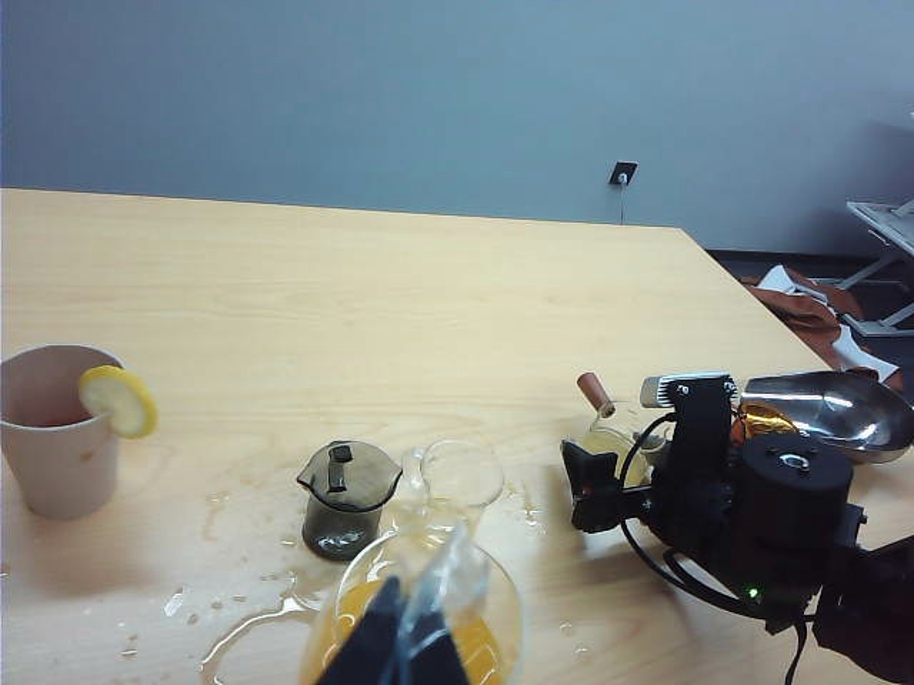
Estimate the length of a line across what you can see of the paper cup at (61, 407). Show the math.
Actual size ~ 11.0 cm
Edge pixels: (61, 344), (61, 518)
Size in the image = 518 - 344 = 174 px
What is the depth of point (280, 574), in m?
0.423
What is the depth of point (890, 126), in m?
2.730
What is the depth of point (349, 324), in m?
0.642
